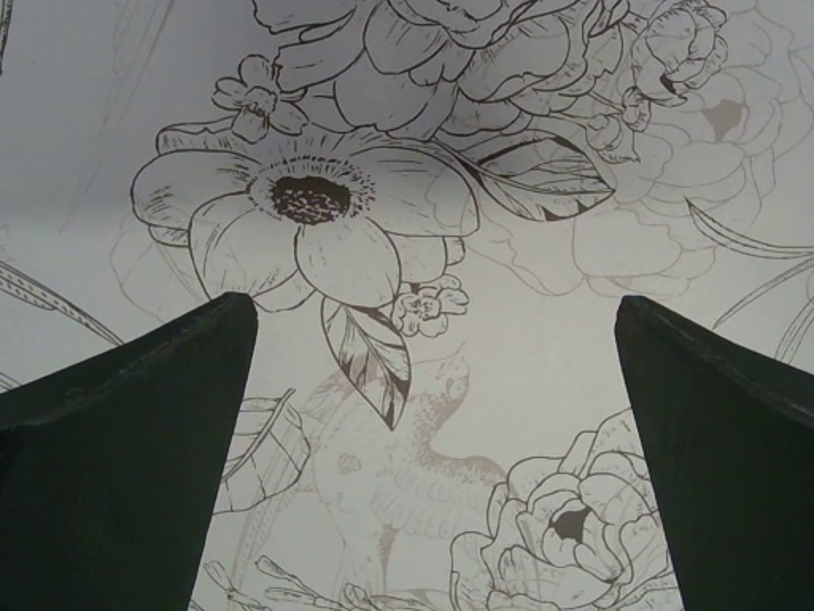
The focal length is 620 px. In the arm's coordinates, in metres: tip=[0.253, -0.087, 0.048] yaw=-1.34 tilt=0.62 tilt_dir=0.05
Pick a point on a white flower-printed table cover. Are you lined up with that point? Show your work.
White flower-printed table cover: at (325, 81)
Where the gripper would land, going straight down: (402, 250)
Gap right in the picture ≈ -0.021 m
Gap up in the picture ≈ 0.051 m
Picture right, in the arm's axes = (cos(yaw), sin(yaw)) = (cos(-1.34), sin(-1.34)) = (0.229, -0.973)
Picture up, in the arm's axes = (-sin(yaw), cos(yaw)) = (0.973, 0.229)
Move = gap right × picture right + gap up × picture up = -0.021 × (0.229, -0.973) + 0.051 × (0.973, 0.229) = (0.045, 0.032) m
Goal = tip + move = (0.253, -0.087) + (0.045, 0.032) = (0.298, -0.055) m
Distance to move = √(0.045² + 0.032²) = 0.055 m
Lined up (within 0.02 m)? 0.055 ≥ 0.02, so no
